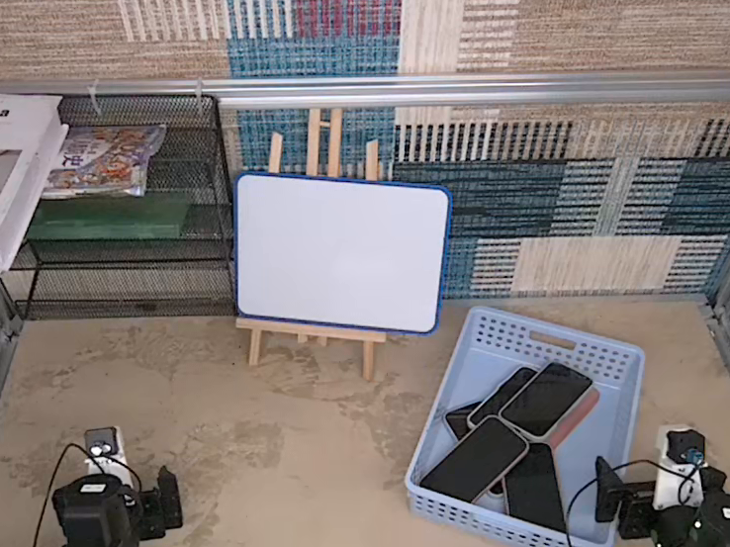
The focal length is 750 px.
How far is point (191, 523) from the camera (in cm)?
98.5
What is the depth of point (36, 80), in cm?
94.5
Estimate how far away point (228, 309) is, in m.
1.093
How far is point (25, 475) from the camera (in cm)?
103.4
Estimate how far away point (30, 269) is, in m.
1.178
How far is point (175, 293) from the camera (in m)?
1.239
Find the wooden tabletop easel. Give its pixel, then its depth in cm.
(368, 340), 109.0 cm
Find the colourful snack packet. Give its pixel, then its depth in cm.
(112, 161), 85.8 cm
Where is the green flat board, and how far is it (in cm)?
(152, 216), 108.6 cm
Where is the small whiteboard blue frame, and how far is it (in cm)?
(366, 235), 139.2 cm
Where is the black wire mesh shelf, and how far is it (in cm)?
(165, 252), 117.0 cm
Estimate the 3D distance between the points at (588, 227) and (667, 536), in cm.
54.5
